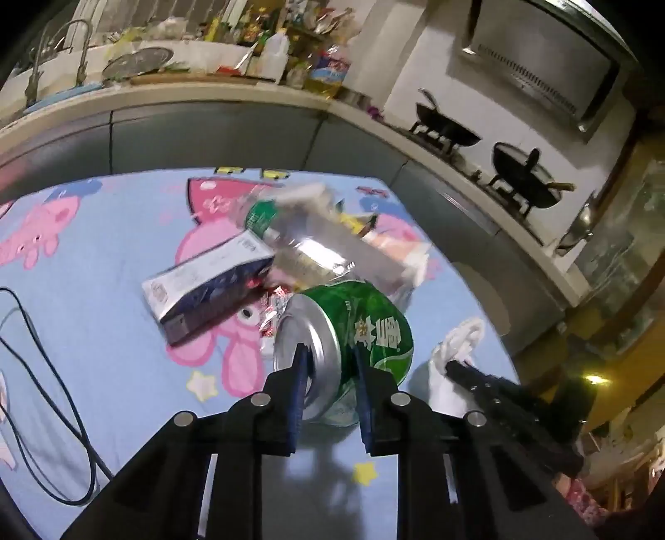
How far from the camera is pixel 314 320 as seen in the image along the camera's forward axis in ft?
0.405

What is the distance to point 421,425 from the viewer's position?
64mm

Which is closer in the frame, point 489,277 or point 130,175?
point 130,175

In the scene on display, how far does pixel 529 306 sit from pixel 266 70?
1253 mm

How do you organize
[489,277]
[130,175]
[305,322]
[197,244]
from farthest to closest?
[489,277] → [130,175] → [197,244] → [305,322]

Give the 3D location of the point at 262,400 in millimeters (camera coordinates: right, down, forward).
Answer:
(-22, 39, 77)

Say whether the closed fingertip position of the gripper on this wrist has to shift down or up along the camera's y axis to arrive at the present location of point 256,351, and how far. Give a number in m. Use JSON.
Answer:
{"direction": "down", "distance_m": 0.028}

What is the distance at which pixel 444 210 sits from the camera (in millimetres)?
723

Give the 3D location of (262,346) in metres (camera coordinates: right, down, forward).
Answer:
(-0.063, 0.059, 0.233)

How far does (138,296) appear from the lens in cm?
20.6

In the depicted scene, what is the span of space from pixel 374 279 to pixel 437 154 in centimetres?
70.1

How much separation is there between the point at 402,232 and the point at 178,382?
0.440 metres

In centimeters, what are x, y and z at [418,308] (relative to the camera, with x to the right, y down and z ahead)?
(13.1, 3.4, 35.4)

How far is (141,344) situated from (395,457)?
0.874 ft

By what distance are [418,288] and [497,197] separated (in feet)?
2.047

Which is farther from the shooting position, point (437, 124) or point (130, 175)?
point (437, 124)

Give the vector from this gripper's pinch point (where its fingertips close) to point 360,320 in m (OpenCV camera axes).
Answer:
(0.017, -0.015, 0.005)

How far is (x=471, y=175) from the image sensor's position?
2.400 ft

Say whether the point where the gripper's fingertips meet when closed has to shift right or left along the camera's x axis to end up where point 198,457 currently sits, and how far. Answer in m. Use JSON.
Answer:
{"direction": "left", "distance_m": 0.040}

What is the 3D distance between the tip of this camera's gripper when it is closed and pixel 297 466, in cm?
12.9

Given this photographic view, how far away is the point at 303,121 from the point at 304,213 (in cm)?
75.8

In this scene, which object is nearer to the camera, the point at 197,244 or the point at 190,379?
the point at 190,379

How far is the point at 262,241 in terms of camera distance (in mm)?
250

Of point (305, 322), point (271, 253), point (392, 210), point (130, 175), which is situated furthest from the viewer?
point (392, 210)

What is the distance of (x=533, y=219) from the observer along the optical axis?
85.5 cm

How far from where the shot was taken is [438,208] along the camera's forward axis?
0.731 metres

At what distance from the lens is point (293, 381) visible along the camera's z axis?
3.60 inches
